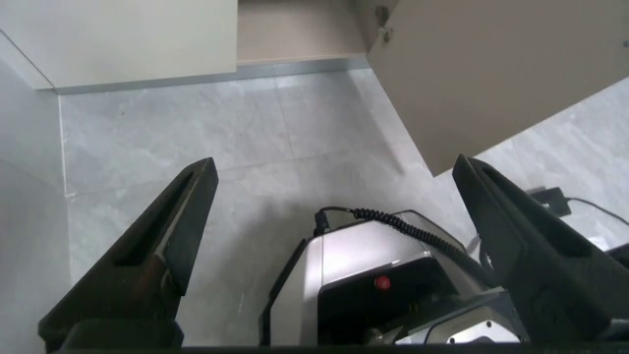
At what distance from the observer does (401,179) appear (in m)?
0.962

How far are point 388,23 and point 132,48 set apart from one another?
1.940 ft

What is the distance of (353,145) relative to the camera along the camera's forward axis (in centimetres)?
95.8

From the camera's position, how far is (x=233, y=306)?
755 mm

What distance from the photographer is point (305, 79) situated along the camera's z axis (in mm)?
986

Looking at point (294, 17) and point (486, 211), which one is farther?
point (294, 17)

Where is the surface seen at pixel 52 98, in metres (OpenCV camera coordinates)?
(-0.616, -0.199, 0.746)

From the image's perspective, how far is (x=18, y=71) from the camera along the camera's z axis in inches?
24.18

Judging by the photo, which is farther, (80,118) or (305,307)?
(80,118)

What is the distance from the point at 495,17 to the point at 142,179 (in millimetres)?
828

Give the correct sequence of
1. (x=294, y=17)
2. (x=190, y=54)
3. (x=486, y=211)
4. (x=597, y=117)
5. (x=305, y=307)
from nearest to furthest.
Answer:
(x=486, y=211), (x=305, y=307), (x=190, y=54), (x=294, y=17), (x=597, y=117)

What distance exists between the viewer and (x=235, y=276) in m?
0.774

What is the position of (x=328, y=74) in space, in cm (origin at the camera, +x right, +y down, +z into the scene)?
(4.8, -34.5, 101.5)

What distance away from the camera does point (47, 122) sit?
27.96 inches

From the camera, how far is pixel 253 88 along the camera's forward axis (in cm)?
93.2

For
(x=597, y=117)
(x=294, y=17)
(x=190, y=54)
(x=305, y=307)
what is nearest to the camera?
(x=305, y=307)

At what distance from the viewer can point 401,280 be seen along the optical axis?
604 mm

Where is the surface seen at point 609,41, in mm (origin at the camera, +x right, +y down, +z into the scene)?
(408, -195, 434)

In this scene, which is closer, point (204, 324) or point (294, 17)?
point (204, 324)

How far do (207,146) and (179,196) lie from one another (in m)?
0.767

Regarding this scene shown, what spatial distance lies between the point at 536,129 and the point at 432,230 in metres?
0.812

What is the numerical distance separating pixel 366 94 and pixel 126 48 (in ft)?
2.192

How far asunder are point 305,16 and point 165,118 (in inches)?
19.02
